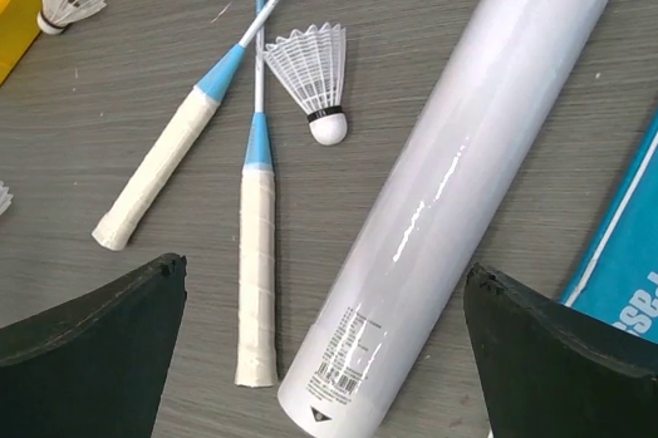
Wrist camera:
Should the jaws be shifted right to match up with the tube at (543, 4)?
yes
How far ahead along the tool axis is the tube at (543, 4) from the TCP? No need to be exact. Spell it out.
seventeen centimetres
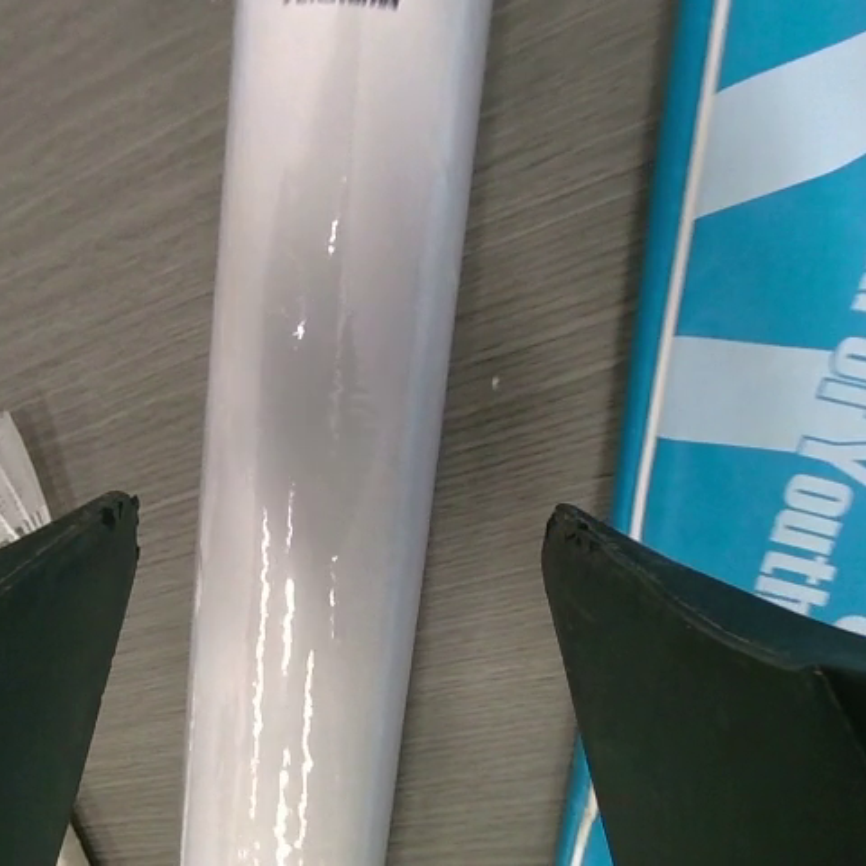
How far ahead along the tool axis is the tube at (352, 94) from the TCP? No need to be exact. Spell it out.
eight centimetres
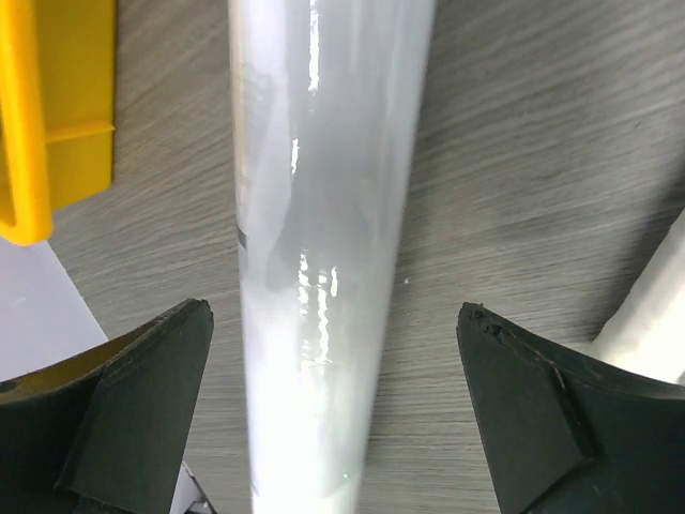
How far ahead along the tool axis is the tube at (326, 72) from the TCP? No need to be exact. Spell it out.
three centimetres
